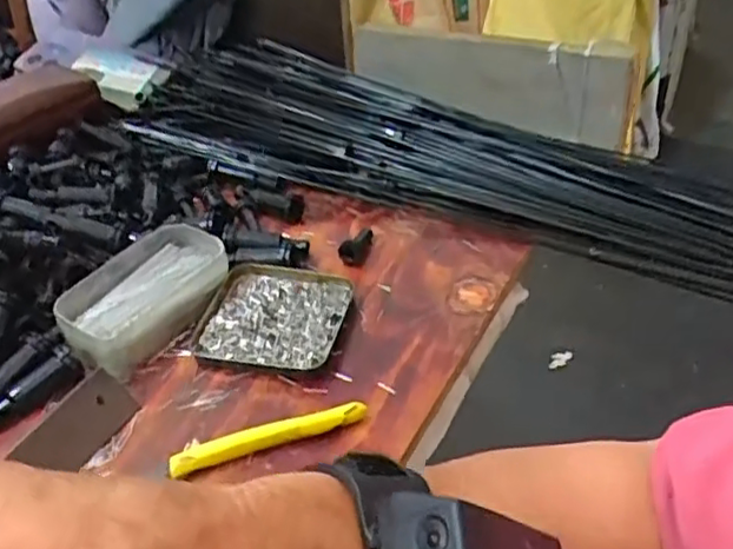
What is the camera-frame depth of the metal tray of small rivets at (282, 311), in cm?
51.1
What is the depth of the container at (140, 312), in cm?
51.9
